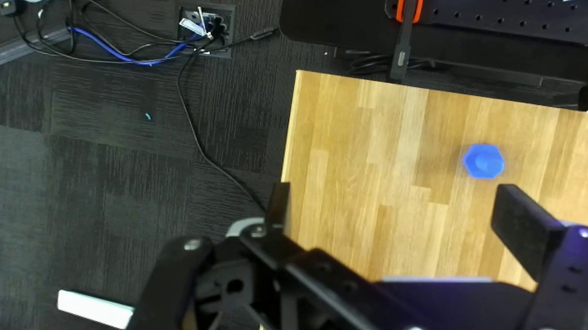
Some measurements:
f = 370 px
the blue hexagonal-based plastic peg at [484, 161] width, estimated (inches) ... 2.0
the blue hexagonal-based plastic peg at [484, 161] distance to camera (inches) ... 18.4
